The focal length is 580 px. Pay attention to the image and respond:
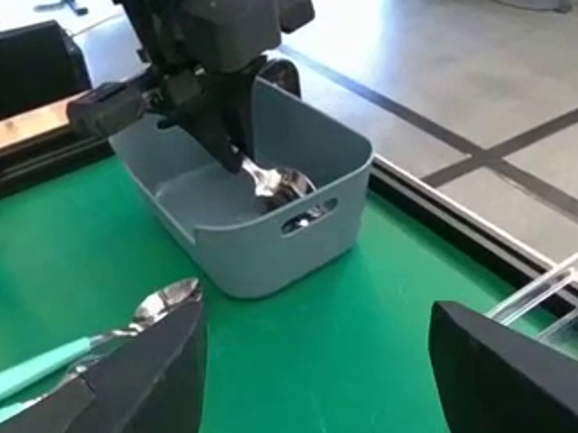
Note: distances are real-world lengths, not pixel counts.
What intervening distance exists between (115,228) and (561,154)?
180.0cm

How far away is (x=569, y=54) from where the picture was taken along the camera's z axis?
8.272 feet

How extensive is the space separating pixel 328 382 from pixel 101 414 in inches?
11.89

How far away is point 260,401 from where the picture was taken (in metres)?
0.345

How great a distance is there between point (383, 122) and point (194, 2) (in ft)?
6.422

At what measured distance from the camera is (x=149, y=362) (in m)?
0.077

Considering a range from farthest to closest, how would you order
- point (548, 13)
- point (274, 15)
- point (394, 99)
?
point (548, 13) → point (394, 99) → point (274, 15)

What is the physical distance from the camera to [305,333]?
0.384 m

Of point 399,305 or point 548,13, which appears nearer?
point 399,305

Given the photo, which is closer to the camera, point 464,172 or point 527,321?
point 527,321

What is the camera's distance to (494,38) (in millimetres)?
2742

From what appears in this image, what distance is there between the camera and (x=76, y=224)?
510 millimetres

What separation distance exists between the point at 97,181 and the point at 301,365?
12.14 inches

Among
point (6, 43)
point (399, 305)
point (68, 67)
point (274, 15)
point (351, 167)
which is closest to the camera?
point (274, 15)

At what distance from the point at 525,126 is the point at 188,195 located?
1.870 metres

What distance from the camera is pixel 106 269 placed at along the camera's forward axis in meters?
0.458

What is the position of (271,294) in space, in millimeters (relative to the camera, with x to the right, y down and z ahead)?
(-13, 56, 416)

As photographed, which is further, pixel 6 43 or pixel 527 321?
pixel 6 43

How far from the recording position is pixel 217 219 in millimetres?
495

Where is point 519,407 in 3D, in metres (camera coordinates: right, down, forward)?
(0.031, 0.025, 0.077)

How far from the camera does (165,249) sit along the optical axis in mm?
469

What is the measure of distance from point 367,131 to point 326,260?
1824 mm

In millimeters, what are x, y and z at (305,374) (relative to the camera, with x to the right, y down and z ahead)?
(10, 98, 358)
